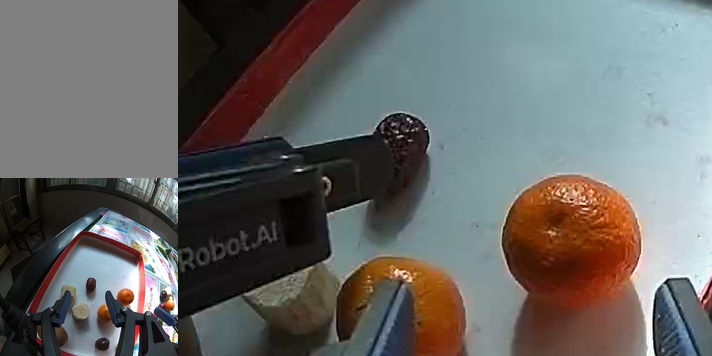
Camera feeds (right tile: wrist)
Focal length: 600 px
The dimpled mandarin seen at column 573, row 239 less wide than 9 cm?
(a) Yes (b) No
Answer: (a) Yes
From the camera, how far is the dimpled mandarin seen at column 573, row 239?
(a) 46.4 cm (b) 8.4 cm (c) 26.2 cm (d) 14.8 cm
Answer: (d) 14.8 cm
